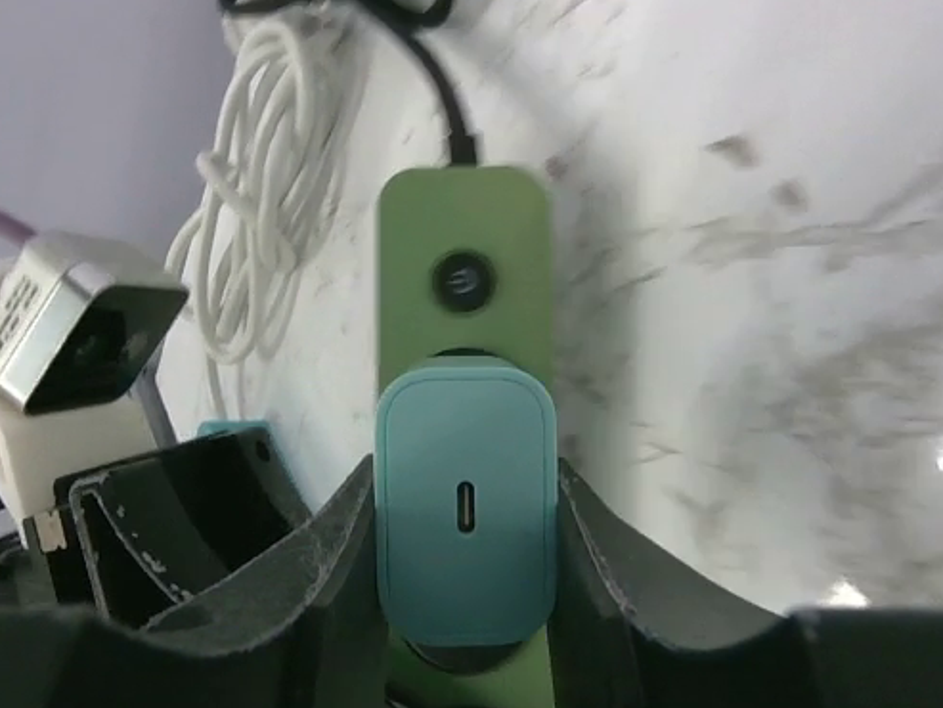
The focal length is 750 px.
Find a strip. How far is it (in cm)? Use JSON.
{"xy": [465, 222], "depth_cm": 18.7}
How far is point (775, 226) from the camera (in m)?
0.172
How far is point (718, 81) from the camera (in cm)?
18.6
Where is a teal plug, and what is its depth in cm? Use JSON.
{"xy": [461, 504], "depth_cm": 11.5}
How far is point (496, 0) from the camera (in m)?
0.256
